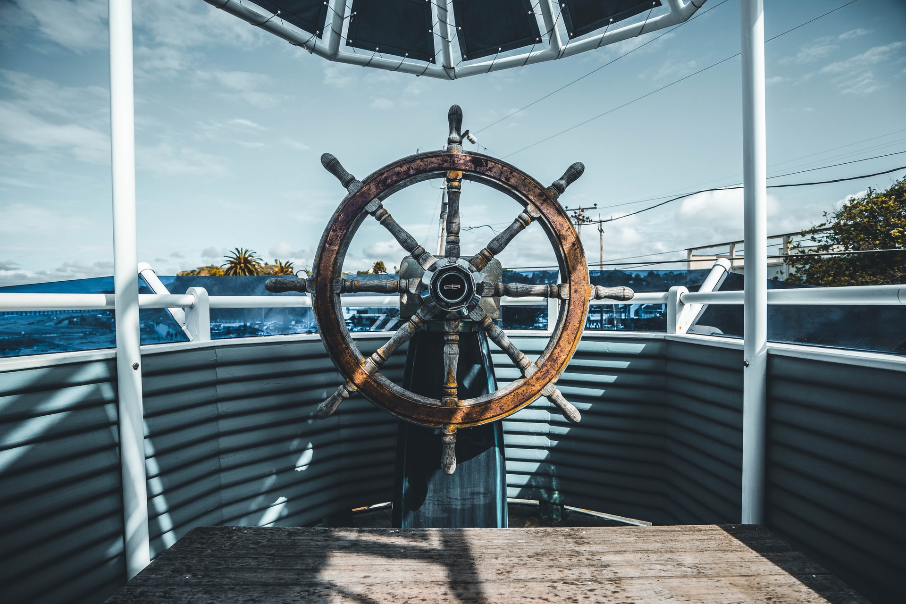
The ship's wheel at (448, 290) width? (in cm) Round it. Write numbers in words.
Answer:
One hundred four centimetres
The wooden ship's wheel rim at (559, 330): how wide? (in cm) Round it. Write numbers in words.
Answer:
Seventy-eight centimetres
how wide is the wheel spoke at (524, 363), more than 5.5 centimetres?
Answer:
Nope
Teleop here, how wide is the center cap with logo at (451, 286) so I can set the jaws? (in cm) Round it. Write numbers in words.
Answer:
Fifteen centimetres
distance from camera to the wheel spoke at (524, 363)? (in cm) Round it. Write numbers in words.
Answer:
One hundred fifty-two centimetres
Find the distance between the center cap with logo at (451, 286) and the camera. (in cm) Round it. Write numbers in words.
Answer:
One hundred forty-six centimetres
